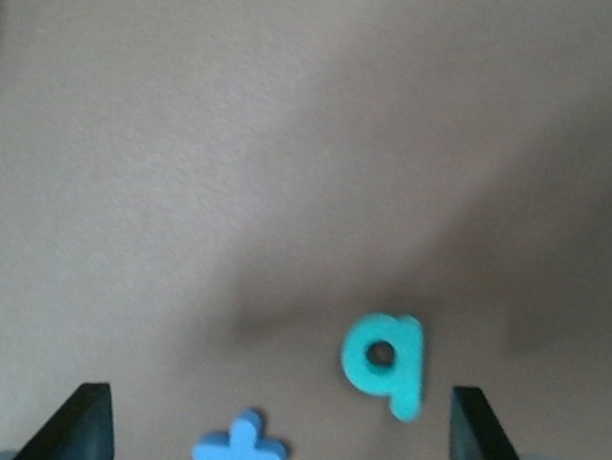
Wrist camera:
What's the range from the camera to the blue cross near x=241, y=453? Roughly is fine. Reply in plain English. The estimated depth of the blue cross near x=241, y=453 from the camera is 198 mm.
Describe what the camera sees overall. The view shows a plain greyish-brown surface with soft shadows across it. A couple of small colourful pieces lie near the bottom, one turquoise and one blue. Dark gripper tips poke in at the lower left and lower right.
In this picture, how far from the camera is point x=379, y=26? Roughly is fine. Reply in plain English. Seen from the camera, point x=379, y=26 lies at a depth of 176 mm.
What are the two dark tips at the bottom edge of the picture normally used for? Gripping and picking up objects
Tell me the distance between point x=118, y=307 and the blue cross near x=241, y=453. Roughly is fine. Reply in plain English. Measured point to point, point x=118, y=307 and the blue cross near x=241, y=453 are 63 mm apart.
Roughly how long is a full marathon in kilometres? About 42 kilometres
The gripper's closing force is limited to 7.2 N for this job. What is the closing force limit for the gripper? 7.2 N
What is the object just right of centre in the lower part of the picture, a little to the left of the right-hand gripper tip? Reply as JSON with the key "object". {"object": "turquoise letter shaped like a q"}
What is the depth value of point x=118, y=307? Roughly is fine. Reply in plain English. Looking through the camera, point x=118, y=307 is about 205 mm away.
